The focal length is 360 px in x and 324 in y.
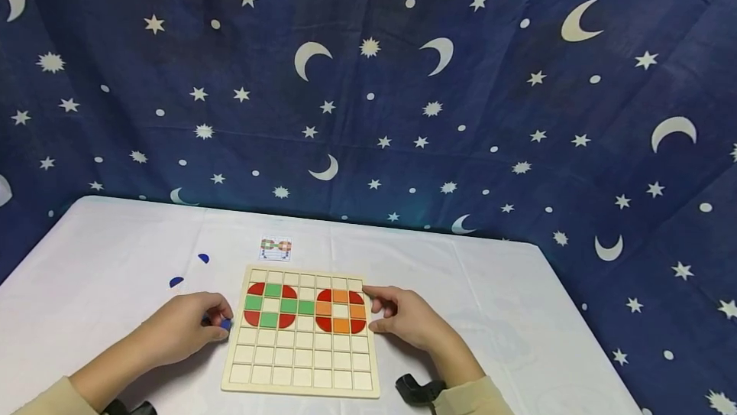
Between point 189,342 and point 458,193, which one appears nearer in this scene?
point 189,342

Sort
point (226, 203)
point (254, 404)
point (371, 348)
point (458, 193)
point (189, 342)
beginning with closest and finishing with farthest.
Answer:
point (189, 342) → point (254, 404) → point (371, 348) → point (226, 203) → point (458, 193)

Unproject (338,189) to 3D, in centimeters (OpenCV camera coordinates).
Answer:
(-6.5, -4.4, 75.6)

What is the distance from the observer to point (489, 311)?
2.304ft

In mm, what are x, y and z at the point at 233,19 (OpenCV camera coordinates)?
(-199, -310, 495)

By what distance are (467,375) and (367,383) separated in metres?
0.141

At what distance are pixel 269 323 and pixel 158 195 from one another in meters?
0.392

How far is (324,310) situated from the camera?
60.2 centimetres

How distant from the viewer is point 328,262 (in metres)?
0.689

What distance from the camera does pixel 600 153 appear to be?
2.323 feet

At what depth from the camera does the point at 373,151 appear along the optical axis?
0.716 m

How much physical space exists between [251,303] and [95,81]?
474 mm

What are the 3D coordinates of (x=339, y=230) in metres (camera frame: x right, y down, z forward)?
(-0.063, 0.054, 0.766)

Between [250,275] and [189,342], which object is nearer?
[189,342]

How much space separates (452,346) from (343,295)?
19.9 centimetres

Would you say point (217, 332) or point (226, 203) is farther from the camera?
point (226, 203)

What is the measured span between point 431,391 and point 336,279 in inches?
9.52

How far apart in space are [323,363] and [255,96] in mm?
489

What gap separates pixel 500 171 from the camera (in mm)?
780

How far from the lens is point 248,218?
717 millimetres

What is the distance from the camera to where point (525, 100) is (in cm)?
67.8

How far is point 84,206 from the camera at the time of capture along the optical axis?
646 millimetres

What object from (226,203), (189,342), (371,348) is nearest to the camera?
(189,342)
